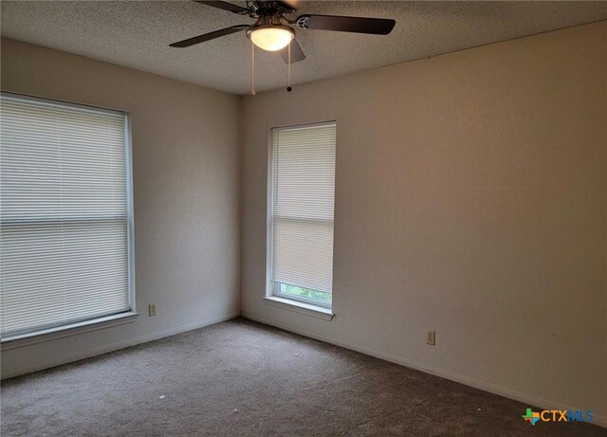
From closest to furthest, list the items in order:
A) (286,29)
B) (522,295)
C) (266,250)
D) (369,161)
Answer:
(286,29) < (522,295) < (369,161) < (266,250)

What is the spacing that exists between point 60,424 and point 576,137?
11.8 ft

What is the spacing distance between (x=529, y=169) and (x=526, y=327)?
1.07 metres

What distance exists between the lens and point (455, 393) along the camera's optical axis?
2873 millimetres

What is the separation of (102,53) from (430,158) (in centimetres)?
267

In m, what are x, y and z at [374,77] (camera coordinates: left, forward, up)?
(-0.60, 3.41, 1.19)

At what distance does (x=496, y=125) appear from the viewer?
2822 millimetres

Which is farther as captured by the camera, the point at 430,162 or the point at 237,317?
the point at 237,317

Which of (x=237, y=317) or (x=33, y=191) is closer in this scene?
(x=33, y=191)

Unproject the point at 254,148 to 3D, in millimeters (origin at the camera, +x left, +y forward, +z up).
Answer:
(530, 4391, 762)

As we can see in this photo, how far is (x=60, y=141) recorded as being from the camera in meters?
3.19

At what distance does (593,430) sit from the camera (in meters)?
2.45

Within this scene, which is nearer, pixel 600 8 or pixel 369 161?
pixel 600 8

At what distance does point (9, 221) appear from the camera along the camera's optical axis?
2.97 meters

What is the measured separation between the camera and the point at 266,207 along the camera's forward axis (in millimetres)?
4320

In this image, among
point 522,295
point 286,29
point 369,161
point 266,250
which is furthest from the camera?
point 266,250

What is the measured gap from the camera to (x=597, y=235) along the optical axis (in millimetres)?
2465

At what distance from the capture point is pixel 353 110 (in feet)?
11.6

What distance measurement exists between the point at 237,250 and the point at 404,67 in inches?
102

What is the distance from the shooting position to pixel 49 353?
10.4ft

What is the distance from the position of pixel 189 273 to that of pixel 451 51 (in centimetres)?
311

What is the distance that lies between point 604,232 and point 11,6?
374 cm

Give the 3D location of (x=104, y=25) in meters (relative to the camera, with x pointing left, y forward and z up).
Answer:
(1.27, 2.58, 1.24)
